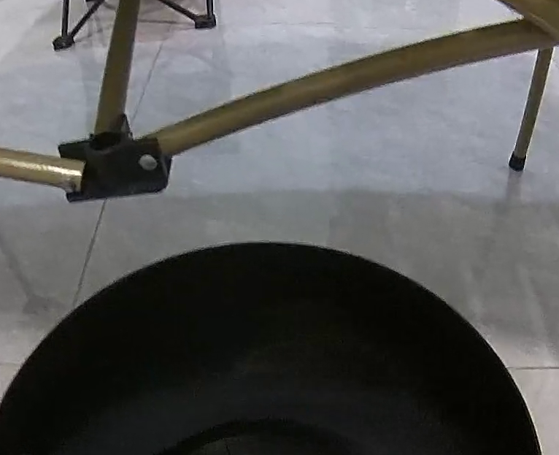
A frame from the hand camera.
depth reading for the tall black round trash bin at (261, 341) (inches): 10.9
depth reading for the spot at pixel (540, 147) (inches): 31.2
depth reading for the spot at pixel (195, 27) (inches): 43.5
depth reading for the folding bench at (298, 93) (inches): 8.8
